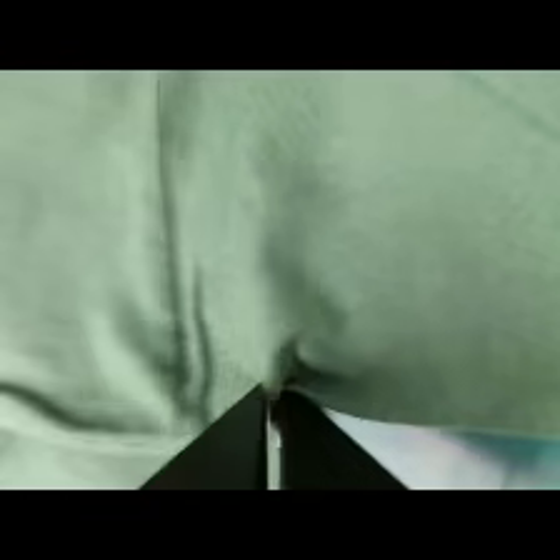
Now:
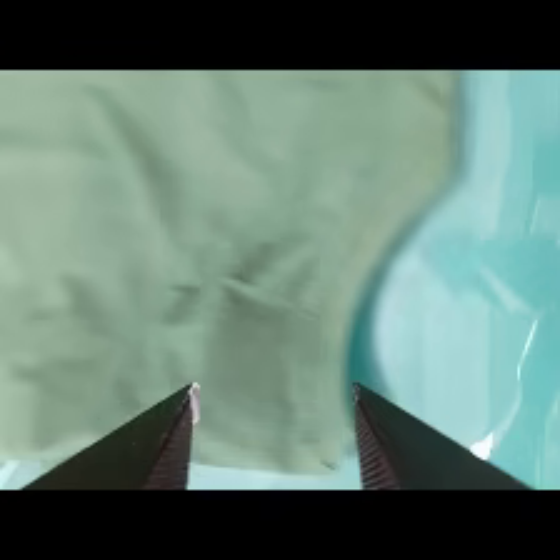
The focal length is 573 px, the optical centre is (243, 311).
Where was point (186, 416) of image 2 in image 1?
on the gripper
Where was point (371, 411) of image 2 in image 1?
on the gripper
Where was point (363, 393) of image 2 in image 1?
on the gripper
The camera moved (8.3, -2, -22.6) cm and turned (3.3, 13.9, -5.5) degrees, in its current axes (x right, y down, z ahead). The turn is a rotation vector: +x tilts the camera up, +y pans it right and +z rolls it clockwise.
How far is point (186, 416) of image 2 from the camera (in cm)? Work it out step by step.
Match in image 1: it moves with the camera, so can't triangulate
Estimated depth ≈ 14.6 cm
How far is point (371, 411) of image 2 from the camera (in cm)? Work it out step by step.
Match in image 1: it moves with the camera, so can't triangulate
Estimated depth ≈ 14.9 cm
